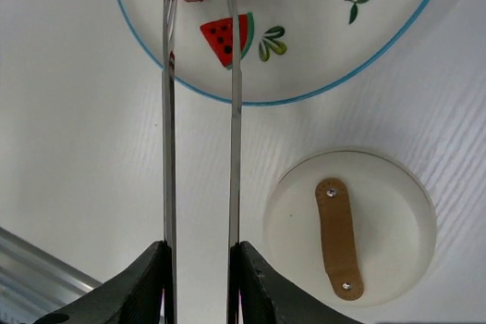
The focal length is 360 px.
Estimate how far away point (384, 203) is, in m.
0.212
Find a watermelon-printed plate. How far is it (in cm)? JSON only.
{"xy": [315, 27], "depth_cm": 21.2}
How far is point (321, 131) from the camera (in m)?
0.235
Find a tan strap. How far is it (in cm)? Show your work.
Location: (340, 258)
Edges: (322, 242), (353, 237)
Size in the image = √((353 − 322)² + (242 − 237)²) = 31 px
True size ≈ 1.8 cm
Distance = focal length × true size / size in the image = 360 × 1.8 / 31 = 20.9 cm
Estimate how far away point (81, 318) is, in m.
0.075
